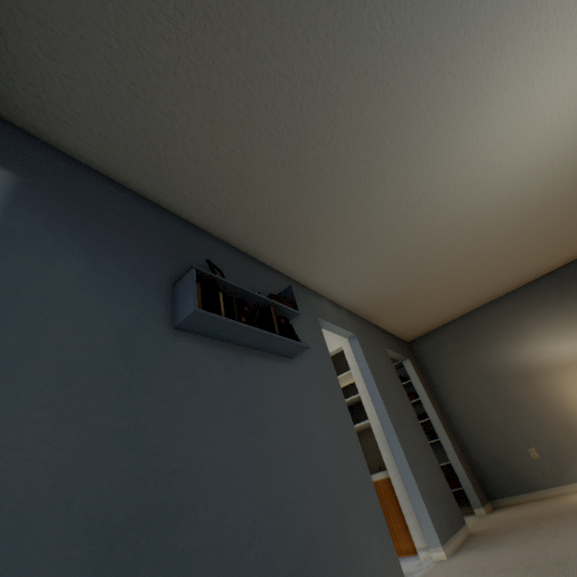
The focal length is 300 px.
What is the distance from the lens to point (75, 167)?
170 cm

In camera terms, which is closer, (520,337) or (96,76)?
(96,76)

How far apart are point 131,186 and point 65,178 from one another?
39 centimetres

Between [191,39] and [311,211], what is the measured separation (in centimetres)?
133

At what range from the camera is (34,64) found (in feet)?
4.54

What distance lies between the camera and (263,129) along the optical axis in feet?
6.07

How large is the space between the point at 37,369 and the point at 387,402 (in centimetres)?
309

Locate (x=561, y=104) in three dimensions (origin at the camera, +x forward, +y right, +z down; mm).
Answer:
(2188, 2010, -1356)

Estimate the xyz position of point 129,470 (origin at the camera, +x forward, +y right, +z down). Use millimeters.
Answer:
(1091, -587, 673)

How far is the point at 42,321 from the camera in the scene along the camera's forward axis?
3.75 feet

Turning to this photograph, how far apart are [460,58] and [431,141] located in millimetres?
495

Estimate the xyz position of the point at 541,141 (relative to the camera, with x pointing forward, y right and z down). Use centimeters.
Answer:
(242, 206, -120)

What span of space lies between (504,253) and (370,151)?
105 inches

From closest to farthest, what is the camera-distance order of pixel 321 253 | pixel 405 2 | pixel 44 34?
pixel 44 34 → pixel 405 2 → pixel 321 253

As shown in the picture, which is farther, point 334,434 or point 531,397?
point 531,397

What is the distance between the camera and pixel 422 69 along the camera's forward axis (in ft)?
5.86

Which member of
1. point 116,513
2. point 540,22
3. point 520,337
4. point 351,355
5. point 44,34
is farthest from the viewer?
point 520,337

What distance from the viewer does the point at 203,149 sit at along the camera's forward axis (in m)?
1.86

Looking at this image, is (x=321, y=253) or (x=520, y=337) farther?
(x=520, y=337)

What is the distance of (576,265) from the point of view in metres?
4.21

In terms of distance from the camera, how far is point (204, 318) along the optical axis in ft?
5.22

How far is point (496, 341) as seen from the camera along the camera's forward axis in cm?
453

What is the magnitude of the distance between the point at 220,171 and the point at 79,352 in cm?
138
